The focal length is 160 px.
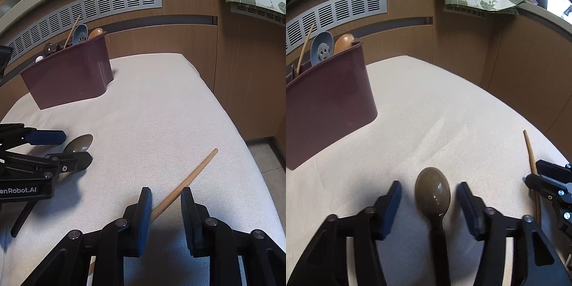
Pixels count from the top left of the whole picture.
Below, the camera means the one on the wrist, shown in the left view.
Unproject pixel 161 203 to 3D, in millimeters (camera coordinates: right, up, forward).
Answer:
(14, -48, 120)

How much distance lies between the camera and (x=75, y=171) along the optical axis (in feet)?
0.524

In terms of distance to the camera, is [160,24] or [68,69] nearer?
[68,69]

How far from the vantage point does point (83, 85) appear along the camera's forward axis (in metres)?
0.249

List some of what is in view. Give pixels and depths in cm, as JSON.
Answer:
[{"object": "chopstick", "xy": [188, 180], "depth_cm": 12.9}]

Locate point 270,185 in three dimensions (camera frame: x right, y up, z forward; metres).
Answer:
(0.608, -0.200, 0.557)

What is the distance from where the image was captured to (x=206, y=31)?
330 millimetres

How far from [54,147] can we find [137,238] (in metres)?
0.177

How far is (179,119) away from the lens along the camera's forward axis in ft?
0.606

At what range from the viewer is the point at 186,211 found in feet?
0.286

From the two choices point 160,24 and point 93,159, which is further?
point 160,24

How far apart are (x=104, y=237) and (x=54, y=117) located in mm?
257

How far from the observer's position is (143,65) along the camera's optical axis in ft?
1.112

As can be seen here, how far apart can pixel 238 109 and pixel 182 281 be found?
1.975 feet

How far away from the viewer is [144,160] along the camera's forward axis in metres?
0.153

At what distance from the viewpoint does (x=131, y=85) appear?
0.270 metres

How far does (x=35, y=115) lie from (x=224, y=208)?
373 mm

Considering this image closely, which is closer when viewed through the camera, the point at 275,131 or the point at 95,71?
the point at 95,71
